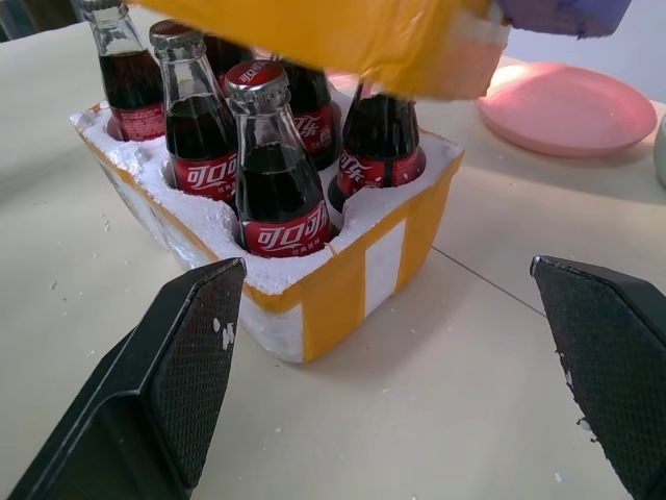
<question>Distance of pixel column 415, row 390 from the lens?</question>
<answer>0.264 m</answer>
<question>Distance of the pink plate at pixel column 562, row 103 from the lens?</question>
<answer>0.481 m</answer>
<question>Along the viewing direction, how far away is pixel column 365, row 318?</question>
<answer>0.298 m</answer>
